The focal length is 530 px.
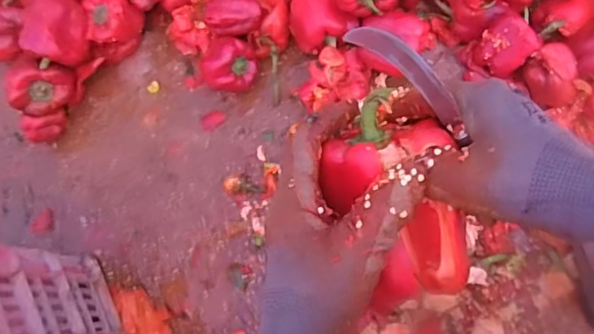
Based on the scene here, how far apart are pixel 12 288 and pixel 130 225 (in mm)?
215

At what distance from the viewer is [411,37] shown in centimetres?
72.7

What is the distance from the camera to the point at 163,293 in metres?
0.791

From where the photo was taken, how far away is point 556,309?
2.270 ft

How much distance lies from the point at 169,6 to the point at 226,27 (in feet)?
0.367

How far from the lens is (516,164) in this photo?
0.259m

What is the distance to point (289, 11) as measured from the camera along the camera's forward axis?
820mm

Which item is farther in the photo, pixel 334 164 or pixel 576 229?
pixel 334 164

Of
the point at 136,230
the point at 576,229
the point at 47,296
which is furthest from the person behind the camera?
the point at 136,230

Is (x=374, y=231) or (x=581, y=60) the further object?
(x=581, y=60)

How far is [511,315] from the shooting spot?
2.293 ft

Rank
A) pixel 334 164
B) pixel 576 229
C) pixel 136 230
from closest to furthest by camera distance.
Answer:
pixel 576 229 < pixel 334 164 < pixel 136 230

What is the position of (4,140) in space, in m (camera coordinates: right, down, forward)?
(-0.450, -0.045, 0.908)

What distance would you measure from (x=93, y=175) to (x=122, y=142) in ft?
0.210

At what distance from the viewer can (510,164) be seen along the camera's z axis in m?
0.261

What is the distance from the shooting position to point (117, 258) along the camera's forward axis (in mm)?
825

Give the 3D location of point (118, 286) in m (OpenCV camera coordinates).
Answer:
(-0.247, 0.167, 0.809)

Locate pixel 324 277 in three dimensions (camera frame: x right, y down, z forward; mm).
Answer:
(15, 57, 281)

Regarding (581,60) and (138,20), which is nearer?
(581,60)

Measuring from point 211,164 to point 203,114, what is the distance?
0.263 feet

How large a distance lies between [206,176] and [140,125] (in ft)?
0.450

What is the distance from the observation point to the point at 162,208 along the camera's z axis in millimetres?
831

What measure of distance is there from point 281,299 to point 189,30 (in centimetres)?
63.1
